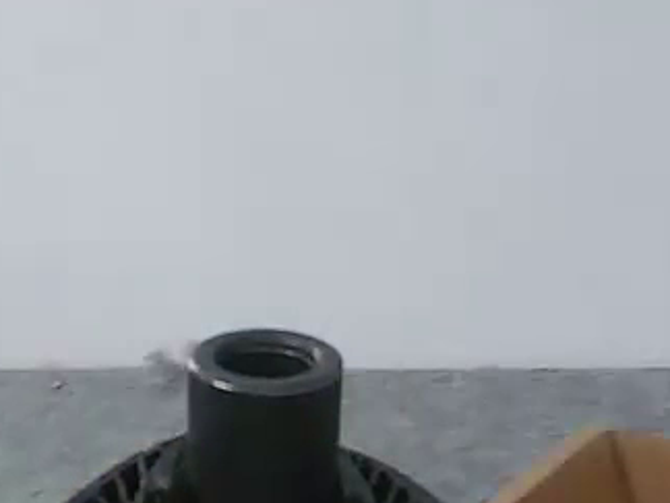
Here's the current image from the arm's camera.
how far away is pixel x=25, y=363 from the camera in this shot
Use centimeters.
62.9 centimeters

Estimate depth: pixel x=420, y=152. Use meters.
0.444 meters

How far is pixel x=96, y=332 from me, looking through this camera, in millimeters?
586 millimeters

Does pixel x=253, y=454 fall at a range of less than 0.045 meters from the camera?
no

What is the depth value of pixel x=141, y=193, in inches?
20.8 inches

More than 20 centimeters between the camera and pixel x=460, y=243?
yes

